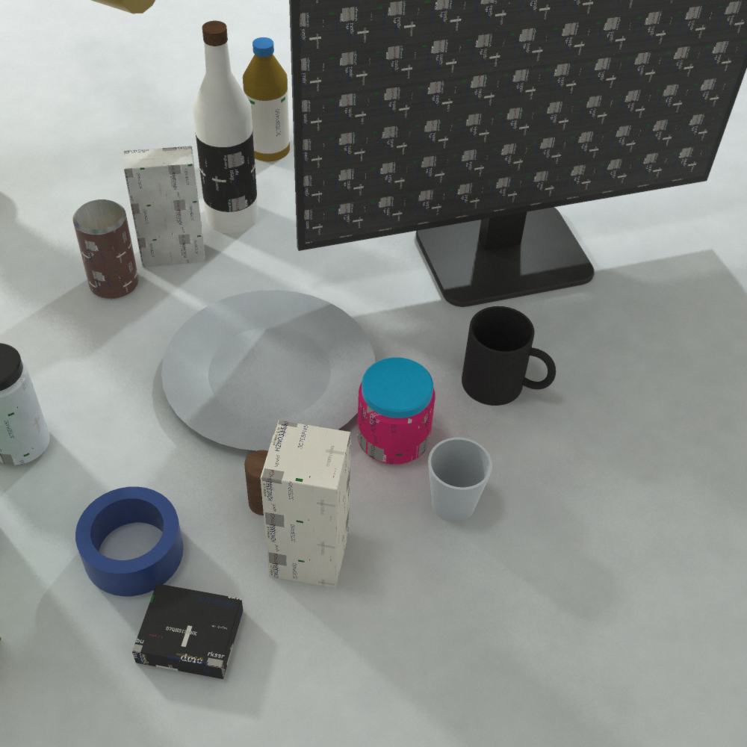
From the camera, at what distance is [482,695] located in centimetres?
101.5

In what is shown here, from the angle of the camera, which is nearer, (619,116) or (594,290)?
(619,116)

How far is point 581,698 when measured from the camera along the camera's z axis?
101.6 cm

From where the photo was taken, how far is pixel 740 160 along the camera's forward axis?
63.03 inches

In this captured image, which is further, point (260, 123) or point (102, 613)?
point (260, 123)

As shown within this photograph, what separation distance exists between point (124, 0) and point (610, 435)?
786 millimetres

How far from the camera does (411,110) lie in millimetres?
1199

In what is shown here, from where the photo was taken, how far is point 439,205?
132.6 cm

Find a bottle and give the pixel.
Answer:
[267,102]

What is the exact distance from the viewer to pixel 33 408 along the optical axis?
1.134m

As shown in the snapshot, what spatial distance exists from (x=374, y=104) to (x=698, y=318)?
0.533m

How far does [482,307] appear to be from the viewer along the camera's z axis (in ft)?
4.493

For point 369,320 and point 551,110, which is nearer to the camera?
point 551,110

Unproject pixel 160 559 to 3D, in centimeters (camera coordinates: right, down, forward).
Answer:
(-21.9, 19.2, 104.9)

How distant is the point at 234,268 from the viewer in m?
1.403

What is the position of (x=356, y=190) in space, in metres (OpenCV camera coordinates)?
(-0.021, -0.228, 1.267)

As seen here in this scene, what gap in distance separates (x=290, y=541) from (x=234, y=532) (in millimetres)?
121

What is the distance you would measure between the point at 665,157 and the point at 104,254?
29.75 inches
